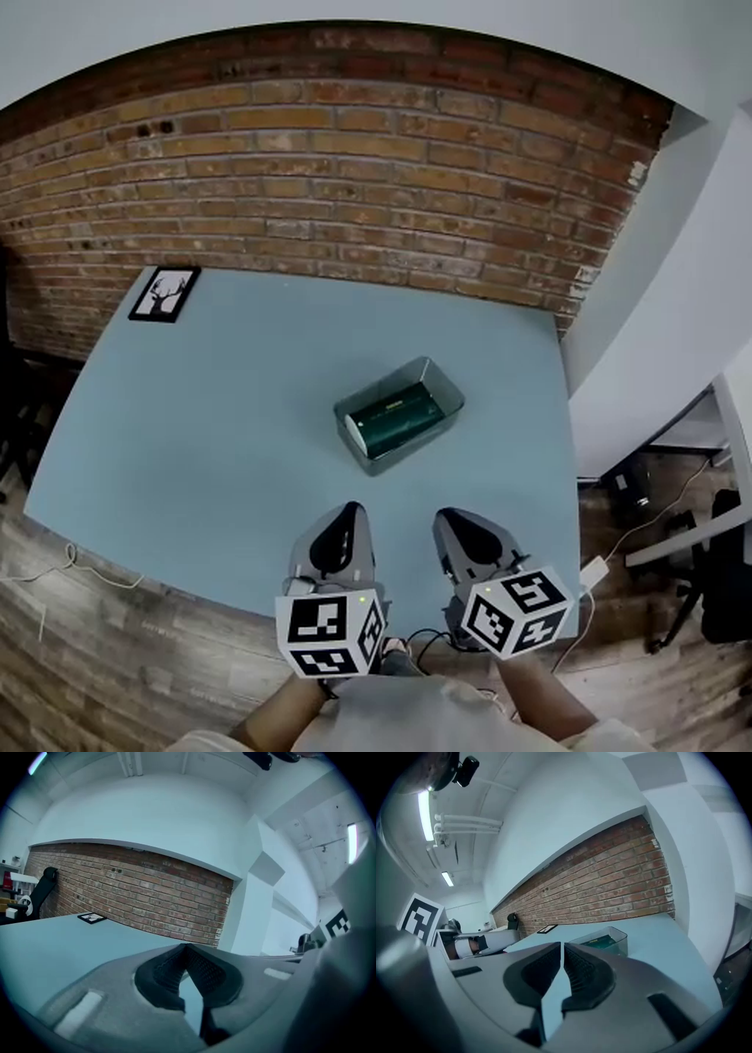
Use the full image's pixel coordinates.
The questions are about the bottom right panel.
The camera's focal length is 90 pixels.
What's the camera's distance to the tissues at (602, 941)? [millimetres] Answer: It's 311 millimetres away.
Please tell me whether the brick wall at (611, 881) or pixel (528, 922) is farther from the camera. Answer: Probably pixel (528, 922).
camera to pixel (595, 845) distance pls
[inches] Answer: I'd estimate 23.4 inches.
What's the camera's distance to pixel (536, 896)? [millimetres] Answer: That's 1151 millimetres.
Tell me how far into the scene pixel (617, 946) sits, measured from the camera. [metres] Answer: Pixel (617, 946) sits about 0.263 metres away.
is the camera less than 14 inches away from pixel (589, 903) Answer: no
